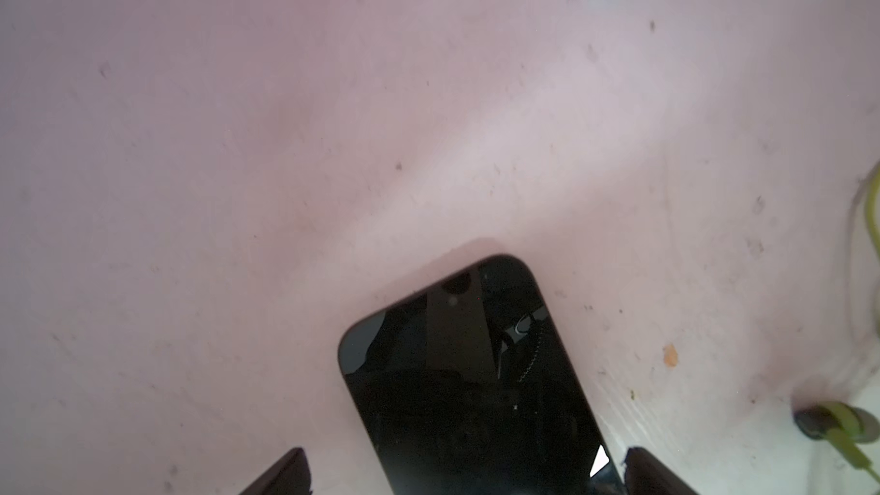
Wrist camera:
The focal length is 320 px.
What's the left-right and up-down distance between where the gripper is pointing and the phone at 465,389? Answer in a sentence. Translate 0.0 cm to the left and 0.3 cm up.
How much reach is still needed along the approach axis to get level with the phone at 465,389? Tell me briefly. 2.7 cm or so.
